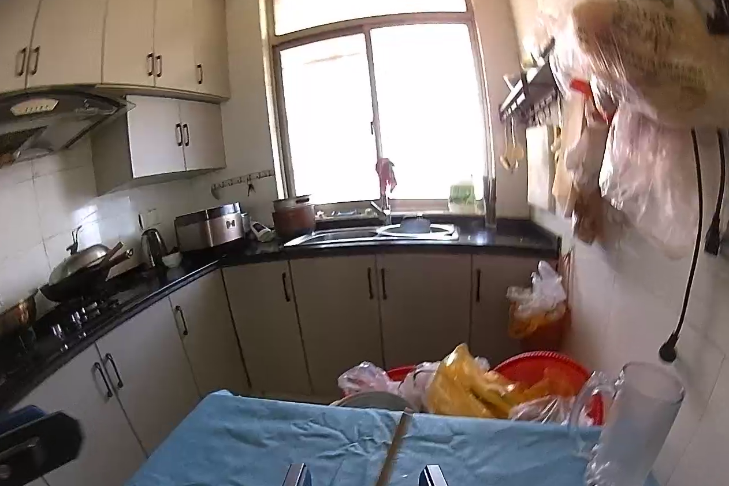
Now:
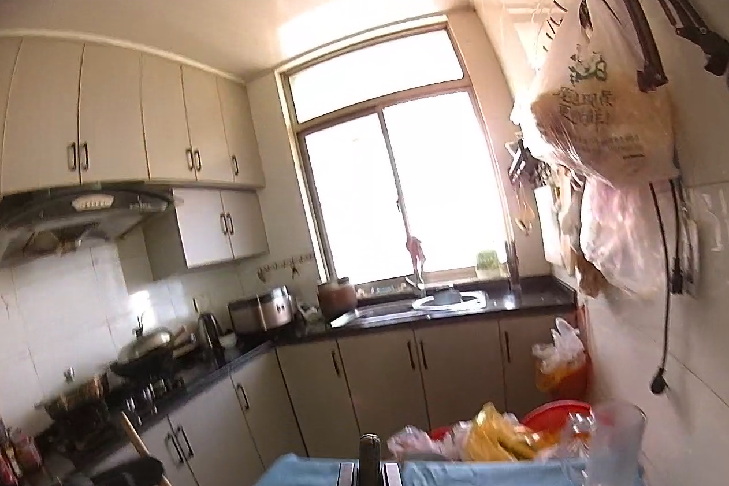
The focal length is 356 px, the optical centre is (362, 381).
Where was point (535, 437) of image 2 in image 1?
[510, 388]
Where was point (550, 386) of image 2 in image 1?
[524, 333]
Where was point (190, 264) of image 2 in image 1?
[137, 174]
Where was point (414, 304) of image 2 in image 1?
[378, 230]
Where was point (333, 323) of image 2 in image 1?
[287, 244]
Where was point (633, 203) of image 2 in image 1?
[669, 146]
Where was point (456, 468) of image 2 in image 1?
[428, 422]
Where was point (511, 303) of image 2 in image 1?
[486, 240]
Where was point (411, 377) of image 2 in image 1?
[367, 307]
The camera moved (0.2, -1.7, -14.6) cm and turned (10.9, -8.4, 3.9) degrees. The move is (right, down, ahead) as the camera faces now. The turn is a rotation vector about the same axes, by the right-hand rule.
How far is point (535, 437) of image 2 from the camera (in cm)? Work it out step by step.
Same point in image 1: (510, 388)
Lens distortion: too large to triangulate
Depth by eye ≈ 86.7 cm
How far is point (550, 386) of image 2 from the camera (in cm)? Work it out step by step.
Same point in image 1: (524, 333)
Lens distortion: too large to triangulate
Depth by eye ≈ 115.1 cm
